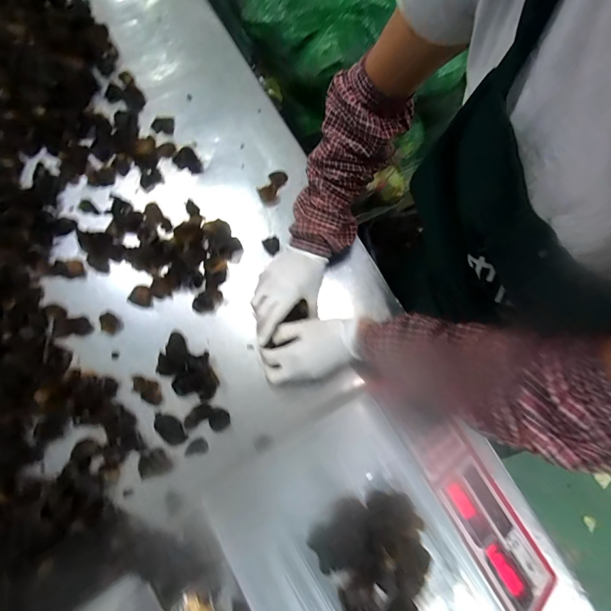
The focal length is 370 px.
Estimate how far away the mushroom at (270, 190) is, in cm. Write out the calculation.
Edge pixels: (286, 173), (262, 202)
True size: about 6.2 cm
Apparent size = sqrt((286 - 262)^2 + (202 - 173)^2) = 38 px
Distance = focal length * true size / apparent size = 370 * 6.2 / 38 = 60.4 cm
